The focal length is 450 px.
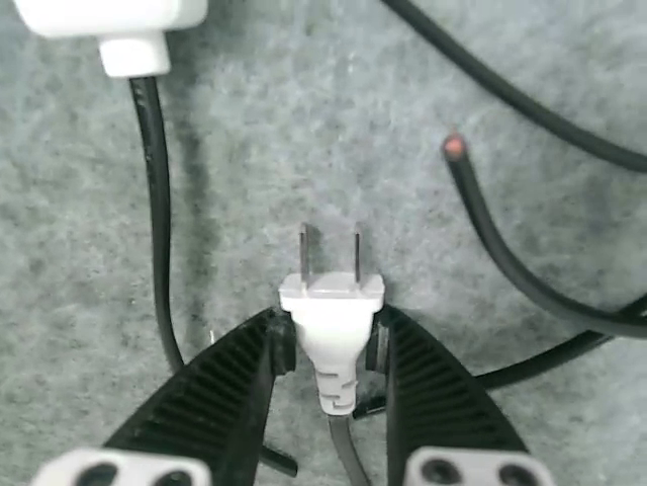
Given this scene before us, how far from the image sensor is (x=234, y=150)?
10.1 centimetres

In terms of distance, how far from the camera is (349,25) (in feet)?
0.292

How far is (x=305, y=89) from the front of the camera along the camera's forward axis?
0.095 meters

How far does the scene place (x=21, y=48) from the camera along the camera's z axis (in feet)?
0.307

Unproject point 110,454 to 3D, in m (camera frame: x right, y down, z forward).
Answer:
(-0.035, 0.033, 0.071)

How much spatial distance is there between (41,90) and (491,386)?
0.129m

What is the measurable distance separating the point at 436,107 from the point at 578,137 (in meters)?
0.029

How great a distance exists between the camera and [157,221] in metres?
0.098

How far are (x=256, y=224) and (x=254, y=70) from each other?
35mm

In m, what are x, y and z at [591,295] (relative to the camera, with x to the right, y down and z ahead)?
(0.064, 0.013, 0.113)

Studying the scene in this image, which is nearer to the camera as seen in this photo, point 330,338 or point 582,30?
point 582,30

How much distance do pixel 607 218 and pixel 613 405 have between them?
0.197 feet

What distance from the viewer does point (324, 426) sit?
139 mm

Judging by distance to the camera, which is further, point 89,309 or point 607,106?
point 89,309

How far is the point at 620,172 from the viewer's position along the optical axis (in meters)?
0.099

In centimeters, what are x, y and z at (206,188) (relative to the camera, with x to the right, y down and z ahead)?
(-2.9, -1.3, 10.6)

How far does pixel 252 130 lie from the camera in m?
0.099

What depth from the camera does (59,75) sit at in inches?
3.78

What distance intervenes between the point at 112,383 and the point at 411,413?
93mm

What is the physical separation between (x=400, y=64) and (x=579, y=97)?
0.121ft
